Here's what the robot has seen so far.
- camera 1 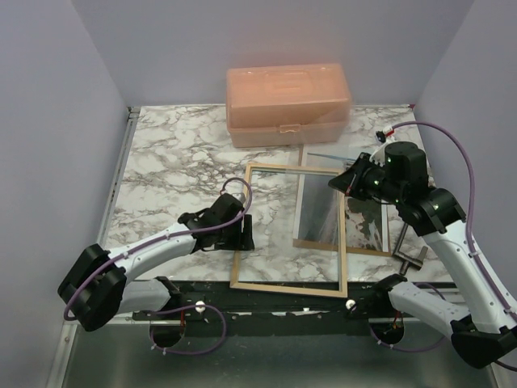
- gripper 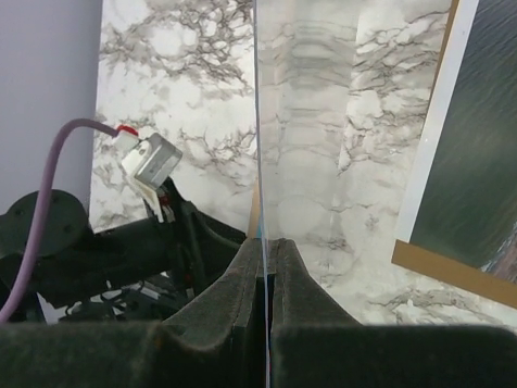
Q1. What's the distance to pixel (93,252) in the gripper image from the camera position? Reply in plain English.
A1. It's about 38.3cm away.

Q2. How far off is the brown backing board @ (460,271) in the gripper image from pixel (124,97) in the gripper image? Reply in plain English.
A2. Around 58.3cm.

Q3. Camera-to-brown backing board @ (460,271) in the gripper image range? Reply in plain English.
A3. About 36.1cm.

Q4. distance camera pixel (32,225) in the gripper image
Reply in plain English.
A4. Somewhere near 33.1cm.

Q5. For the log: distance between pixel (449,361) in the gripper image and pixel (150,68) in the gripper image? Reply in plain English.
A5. Somewhere around 69.6cm.

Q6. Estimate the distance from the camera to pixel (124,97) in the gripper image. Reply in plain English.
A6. That's 72.0cm.

